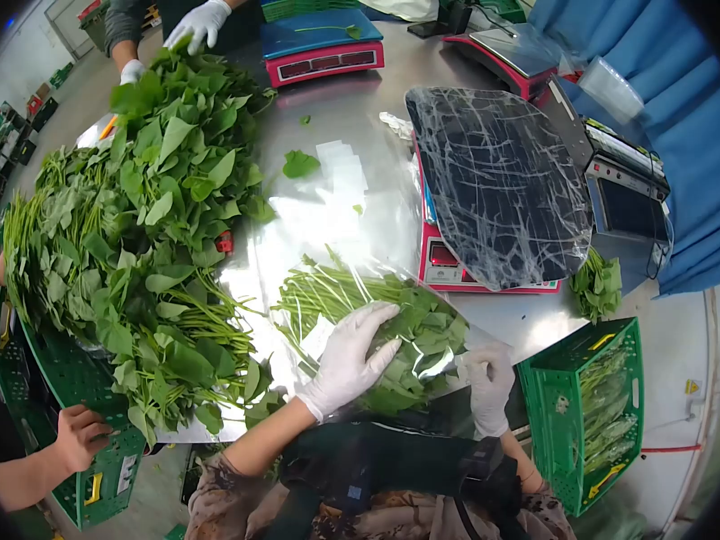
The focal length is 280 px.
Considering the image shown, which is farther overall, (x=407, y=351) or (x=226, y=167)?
(x=226, y=167)

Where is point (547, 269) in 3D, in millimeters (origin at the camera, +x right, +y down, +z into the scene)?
(298, -2, 365)

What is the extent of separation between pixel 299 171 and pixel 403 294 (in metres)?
0.312

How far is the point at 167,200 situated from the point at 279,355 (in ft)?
1.005

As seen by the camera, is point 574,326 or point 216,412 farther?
point 574,326

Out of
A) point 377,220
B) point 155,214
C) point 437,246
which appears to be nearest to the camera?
point 155,214

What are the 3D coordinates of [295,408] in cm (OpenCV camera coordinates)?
(-8.2, 17.6, 31.3)

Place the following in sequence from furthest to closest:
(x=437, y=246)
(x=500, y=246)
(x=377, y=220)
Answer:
1. (x=377, y=220)
2. (x=437, y=246)
3. (x=500, y=246)

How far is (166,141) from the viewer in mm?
301

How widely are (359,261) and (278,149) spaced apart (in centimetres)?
30.0

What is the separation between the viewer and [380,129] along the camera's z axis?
541 mm

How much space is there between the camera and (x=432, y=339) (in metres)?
0.326

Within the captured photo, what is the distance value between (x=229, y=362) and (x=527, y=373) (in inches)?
30.95

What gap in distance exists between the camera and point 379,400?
1.065 feet

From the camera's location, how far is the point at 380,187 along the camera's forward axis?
494 millimetres

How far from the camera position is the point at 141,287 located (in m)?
0.325

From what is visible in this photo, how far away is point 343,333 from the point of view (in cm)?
32.9

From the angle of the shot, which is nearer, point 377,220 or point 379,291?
point 379,291

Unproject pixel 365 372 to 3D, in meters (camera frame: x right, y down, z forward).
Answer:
(0.006, 0.118, 0.304)

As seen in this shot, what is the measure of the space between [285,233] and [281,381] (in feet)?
0.840

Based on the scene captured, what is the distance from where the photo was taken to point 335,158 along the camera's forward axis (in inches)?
20.39

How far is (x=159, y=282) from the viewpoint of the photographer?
0.335m

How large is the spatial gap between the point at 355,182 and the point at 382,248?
0.459 feet
